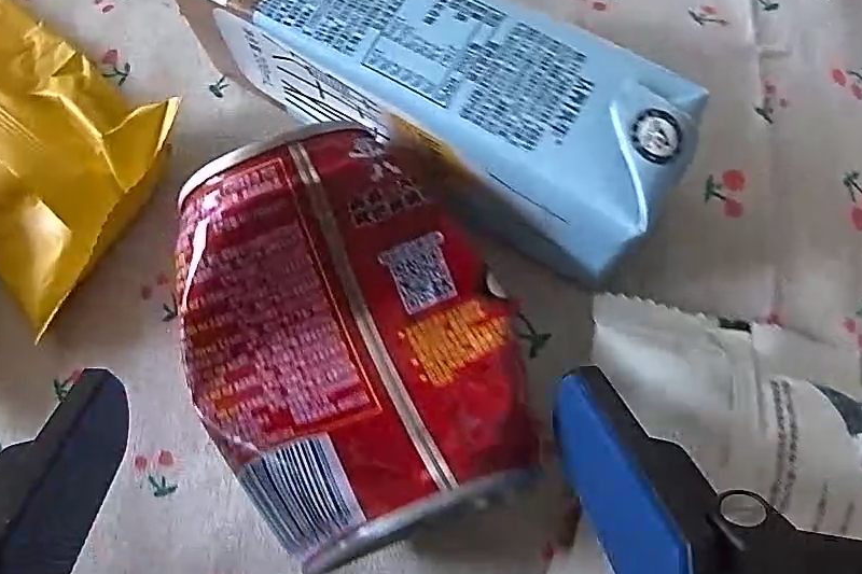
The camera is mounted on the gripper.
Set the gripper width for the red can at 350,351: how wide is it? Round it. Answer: 6 cm.
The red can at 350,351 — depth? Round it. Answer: 12 cm.
